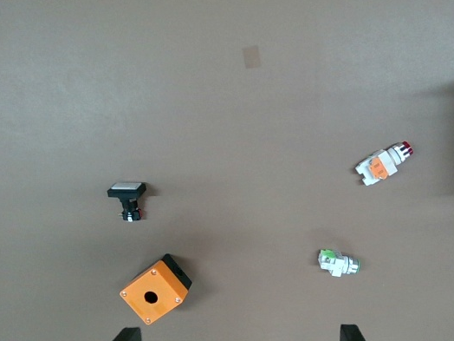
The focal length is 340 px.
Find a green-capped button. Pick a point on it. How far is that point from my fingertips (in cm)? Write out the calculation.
Where the fingertips would meet: at (243, 333), depth ~ 16.4 cm
Green-capped button: at (338, 263), depth ~ 53.2 cm
Ahead = object depth - fingertip depth = 53.2 - 16.4 = 36.8 cm
Right of the fingertips ~ 12.7 cm
Down from the fingertips ~ 2.7 cm
Distance = sqrt(ahead**2 + right**2 + down**2) = sqrt(36.8**2 + 12.7**2 + 2.7**2) = 39.0 cm
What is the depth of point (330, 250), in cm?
55.8
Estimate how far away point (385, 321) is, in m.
0.593
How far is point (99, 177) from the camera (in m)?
0.542
